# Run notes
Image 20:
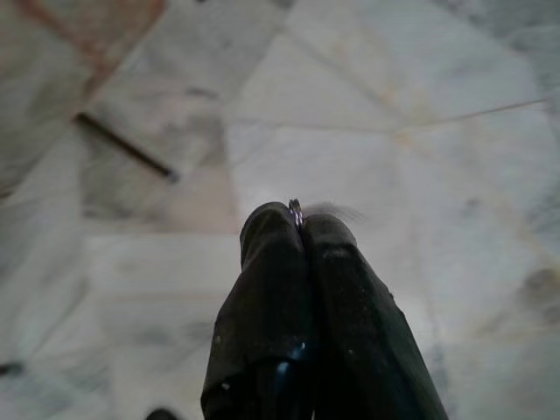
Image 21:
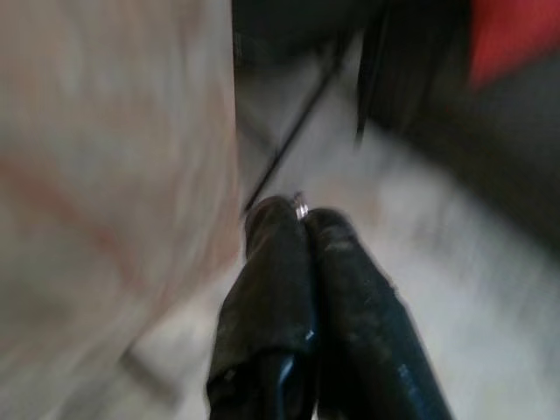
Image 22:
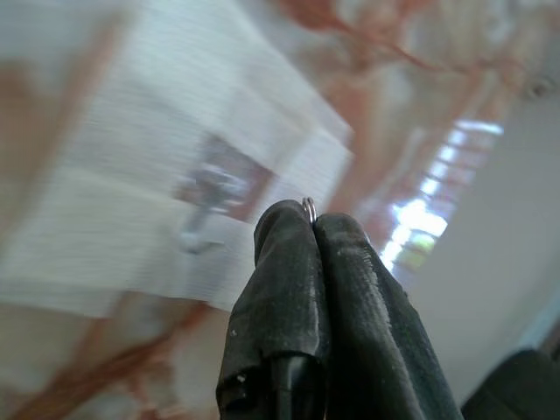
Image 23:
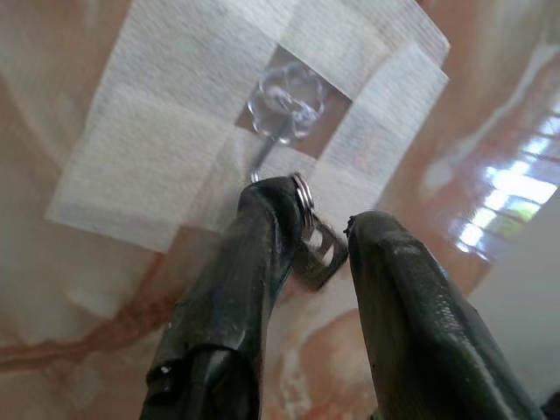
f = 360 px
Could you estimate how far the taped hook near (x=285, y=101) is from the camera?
Roughly 10 centimetres
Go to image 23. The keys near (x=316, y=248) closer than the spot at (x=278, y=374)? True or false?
True
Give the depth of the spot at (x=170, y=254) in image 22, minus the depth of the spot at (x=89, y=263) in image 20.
-65 centimetres
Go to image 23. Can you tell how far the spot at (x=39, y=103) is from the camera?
Roughly 8 centimetres
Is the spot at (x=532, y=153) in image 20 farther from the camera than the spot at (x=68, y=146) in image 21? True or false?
True
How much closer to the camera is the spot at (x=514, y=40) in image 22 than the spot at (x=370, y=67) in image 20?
54 centimetres
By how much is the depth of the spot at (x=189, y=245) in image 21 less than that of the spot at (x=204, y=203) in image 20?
36 centimetres
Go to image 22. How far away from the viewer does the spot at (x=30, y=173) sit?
Roughly 9 centimetres
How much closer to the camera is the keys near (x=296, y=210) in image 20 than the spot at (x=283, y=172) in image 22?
5 centimetres
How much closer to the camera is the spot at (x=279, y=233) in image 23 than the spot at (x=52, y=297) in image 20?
66 centimetres
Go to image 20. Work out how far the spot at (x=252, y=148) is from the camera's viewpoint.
Roughly 73 centimetres
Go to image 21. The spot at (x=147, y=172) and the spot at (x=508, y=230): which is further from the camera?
The spot at (x=508, y=230)
